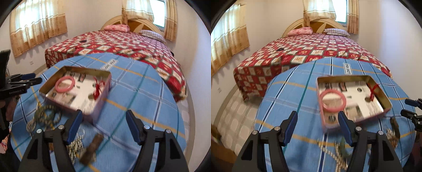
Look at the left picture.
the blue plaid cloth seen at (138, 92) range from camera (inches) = 8.9
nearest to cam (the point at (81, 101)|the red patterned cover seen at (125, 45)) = point at (81, 101)
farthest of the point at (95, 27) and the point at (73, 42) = point at (95, 27)
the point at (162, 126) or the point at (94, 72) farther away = point at (94, 72)
